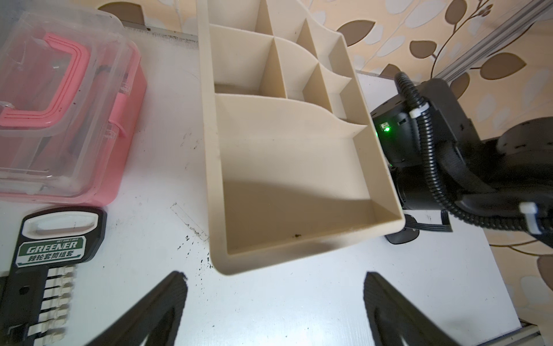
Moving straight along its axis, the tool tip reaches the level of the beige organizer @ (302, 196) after 8.3 cm.
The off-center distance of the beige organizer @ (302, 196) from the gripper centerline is 2.4 cm to the right.
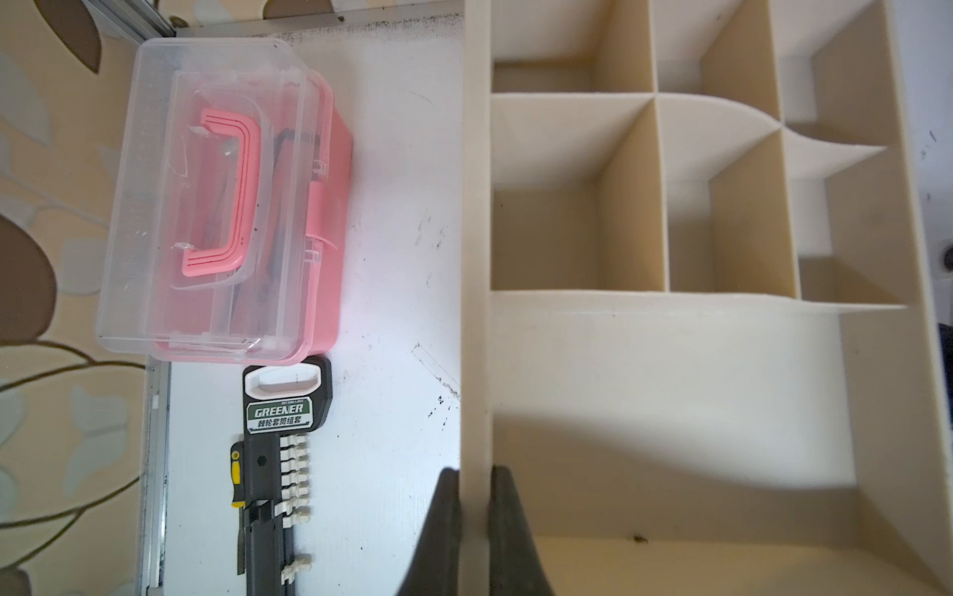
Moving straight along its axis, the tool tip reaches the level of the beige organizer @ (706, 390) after 4.2 cm.
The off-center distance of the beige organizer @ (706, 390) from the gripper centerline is 9.4 cm to the right.
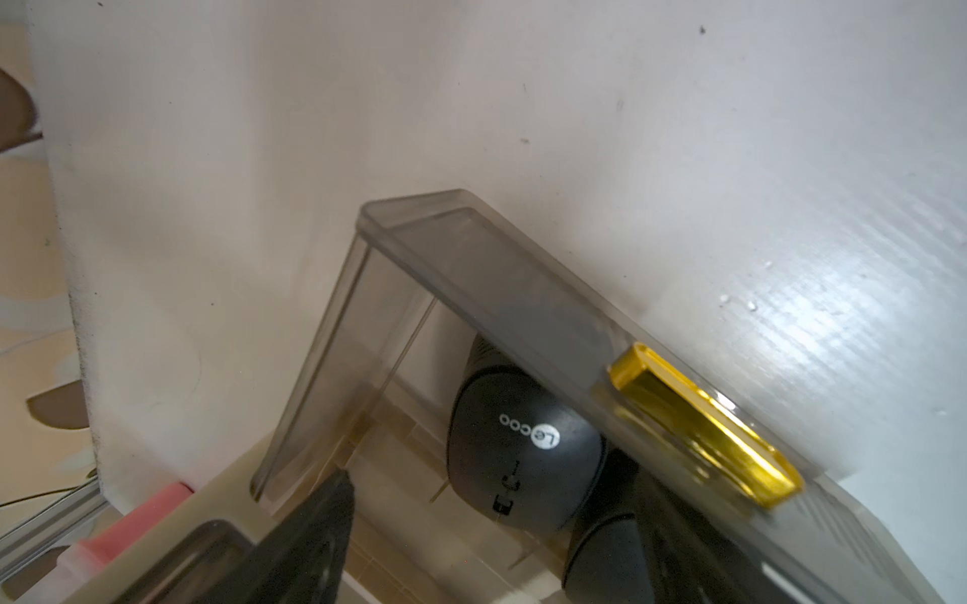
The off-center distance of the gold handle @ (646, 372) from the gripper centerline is 3.8 cm to the right.
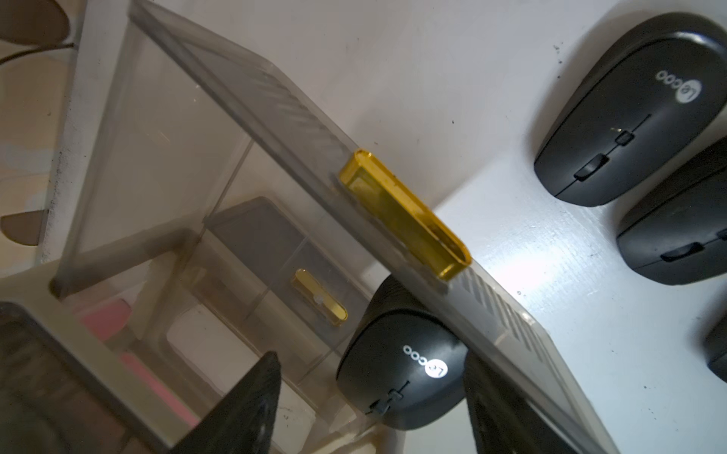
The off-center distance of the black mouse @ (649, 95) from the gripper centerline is 14.1 cm to the right.
